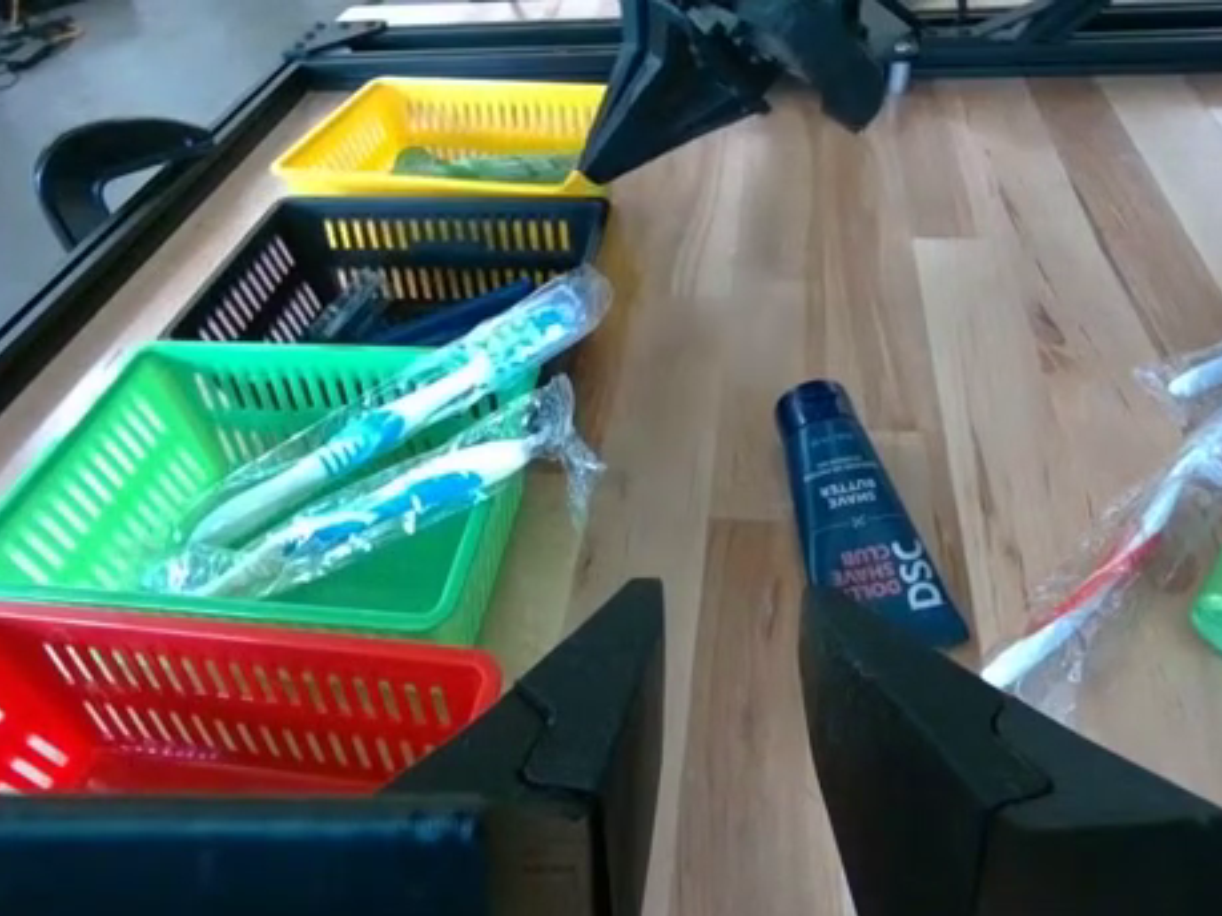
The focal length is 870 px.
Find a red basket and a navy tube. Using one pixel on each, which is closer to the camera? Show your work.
Red basket: at (91, 733), depth: about 24.9 cm
Navy tube: at (866, 507), depth: about 28.5 cm
Depths: 24.9 < 28.5
Answer: red basket
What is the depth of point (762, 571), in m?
0.292
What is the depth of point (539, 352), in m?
0.271
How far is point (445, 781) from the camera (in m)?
0.060
